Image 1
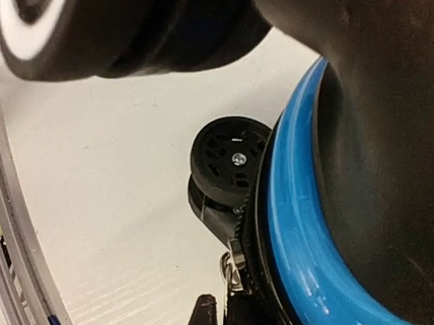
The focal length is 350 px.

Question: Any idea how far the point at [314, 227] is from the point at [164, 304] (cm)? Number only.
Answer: 15.6

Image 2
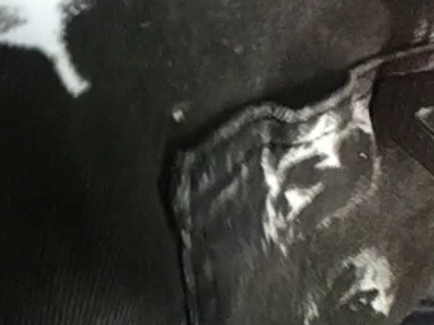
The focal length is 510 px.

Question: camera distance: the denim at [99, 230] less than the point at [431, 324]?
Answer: Yes

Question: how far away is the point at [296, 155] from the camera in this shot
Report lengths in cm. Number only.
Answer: 12.4

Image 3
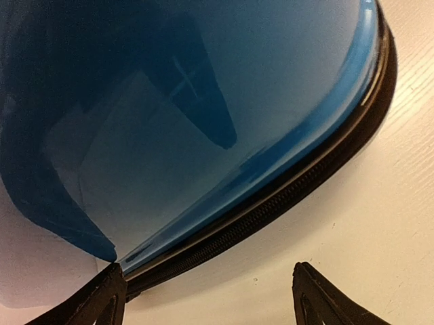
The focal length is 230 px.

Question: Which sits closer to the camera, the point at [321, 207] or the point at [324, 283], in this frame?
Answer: point at [324, 283]

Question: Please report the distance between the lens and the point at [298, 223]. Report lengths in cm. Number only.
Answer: 19.7

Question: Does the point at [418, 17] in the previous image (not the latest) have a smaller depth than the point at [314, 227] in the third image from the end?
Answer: No

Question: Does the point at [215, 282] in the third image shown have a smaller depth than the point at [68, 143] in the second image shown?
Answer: No

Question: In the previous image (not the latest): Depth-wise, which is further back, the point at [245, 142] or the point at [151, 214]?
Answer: point at [245, 142]

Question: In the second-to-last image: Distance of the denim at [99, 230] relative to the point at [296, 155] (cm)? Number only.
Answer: 6.2

